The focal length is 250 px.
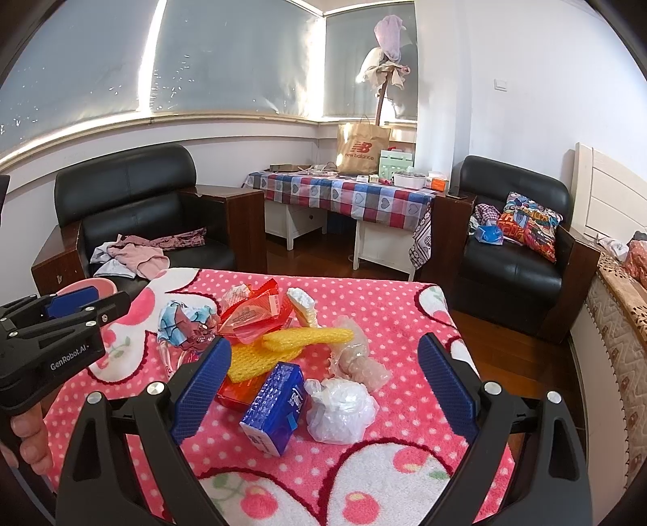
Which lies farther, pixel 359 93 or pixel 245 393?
pixel 359 93

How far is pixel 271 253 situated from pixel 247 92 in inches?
53.61

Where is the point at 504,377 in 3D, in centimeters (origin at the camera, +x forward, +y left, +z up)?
(78.0, -77.9, -46.7)

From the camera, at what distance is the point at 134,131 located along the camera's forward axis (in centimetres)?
102.3

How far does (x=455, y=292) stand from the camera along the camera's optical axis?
3.798ft

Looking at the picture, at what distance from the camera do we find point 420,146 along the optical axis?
1.61 m

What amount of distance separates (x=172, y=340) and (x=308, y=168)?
2.03 meters

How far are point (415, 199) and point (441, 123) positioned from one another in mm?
844

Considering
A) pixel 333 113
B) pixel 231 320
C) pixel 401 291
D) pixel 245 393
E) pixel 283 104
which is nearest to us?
pixel 245 393

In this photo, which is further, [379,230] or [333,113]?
[333,113]

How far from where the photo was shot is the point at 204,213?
1045 millimetres

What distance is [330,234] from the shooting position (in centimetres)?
226.3

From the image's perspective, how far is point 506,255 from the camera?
0.93 m

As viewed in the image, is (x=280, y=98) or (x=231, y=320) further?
(x=280, y=98)

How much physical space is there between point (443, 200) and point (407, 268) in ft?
1.62

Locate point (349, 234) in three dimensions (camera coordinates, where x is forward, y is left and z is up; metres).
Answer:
(2.218, -0.236, 0.308)

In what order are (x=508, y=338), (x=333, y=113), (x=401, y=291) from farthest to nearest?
1. (x=333, y=113)
2. (x=508, y=338)
3. (x=401, y=291)

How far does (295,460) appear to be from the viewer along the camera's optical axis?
0.568 ft

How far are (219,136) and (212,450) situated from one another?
190.7cm

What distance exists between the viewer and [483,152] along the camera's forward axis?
142.1cm

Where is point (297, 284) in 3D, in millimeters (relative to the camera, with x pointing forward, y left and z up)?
(422, 43, -27)

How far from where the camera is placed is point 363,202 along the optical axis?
4.523 feet

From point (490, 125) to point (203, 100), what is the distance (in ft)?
6.92
